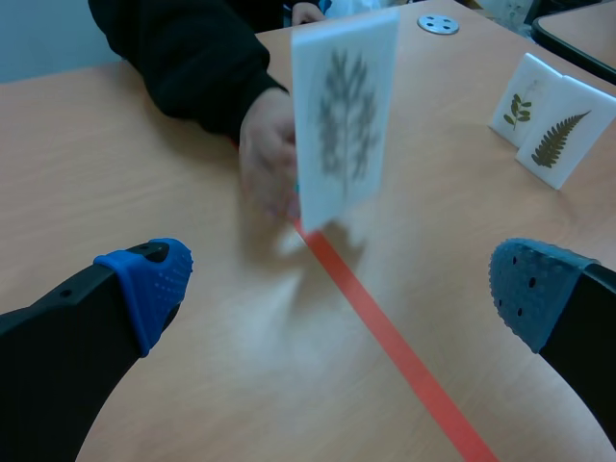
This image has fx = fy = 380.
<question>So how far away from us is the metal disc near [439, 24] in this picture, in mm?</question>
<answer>It's about 624 mm away.</answer>
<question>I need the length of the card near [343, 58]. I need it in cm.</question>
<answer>Around 14.2 cm long.</answer>
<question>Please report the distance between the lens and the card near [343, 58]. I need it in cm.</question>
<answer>Around 23.2 cm.</answer>
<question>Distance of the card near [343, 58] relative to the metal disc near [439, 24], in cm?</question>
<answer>I'd say 50.2 cm.</answer>
